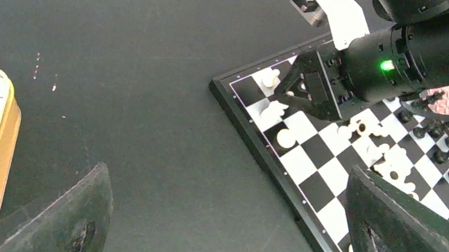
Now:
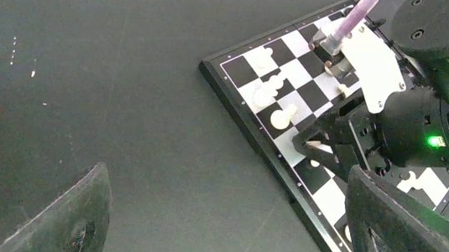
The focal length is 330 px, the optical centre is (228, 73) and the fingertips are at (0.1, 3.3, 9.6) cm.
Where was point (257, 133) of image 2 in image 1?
[263, 151]
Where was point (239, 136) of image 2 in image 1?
[246, 153]
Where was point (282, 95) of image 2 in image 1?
[288, 115]
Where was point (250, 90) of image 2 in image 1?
[258, 109]
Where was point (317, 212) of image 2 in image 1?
[321, 230]
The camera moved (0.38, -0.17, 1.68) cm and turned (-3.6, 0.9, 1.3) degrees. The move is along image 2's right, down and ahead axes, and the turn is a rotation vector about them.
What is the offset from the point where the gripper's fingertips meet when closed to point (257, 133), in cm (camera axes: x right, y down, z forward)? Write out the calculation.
In image 1: (263, 151)
Lens distortion: small
Without the rotation = (263, 151) rotated by (3.6, -0.9, -1.3) degrees = (259, 129)
Disparity in y = 129 - 133 = -4 px, too small to triangulate
Depth ≈ 32.3 cm
Right of the camera = (x - centre x) * depth / focal length = (257 - 228) * 32.3 / 330 = 2.8 cm
Down from the camera = (y - centre y) * depth / focal length = (133 - 73) * 32.3 / 330 = 5.9 cm
From the fingertips = (right, down, depth) - fingertips = (2.8, 5.9, 32.3) - (0.1, 3.3, 9.6) = (2.7, 2.6, 22.7) cm
Between the fingers? no
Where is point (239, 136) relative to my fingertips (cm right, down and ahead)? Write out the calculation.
In image 1: (246, 153)
Lens distortion: small
Without the rotation = (246, 153) rotated by (3.6, -0.9, -1.3) degrees = (242, 131)
Disparity in y = 131 - 136 = -5 px, too small to triangulate
Depth ≈ 33.1 cm
Right of the camera = (x - centre x) * depth / focal length = (239 - 228) * 33.1 / 330 = 1.1 cm
Down from the camera = (y - centre y) * depth / focal length = (136 - 73) * 33.1 / 330 = 6.3 cm
From the fingertips = (right, down, depth) - fingertips = (1.1, 6.3, 33.1) - (0.1, 3.3, 9.6) = (1.0, 3.0, 23.5) cm
Between the fingers? no
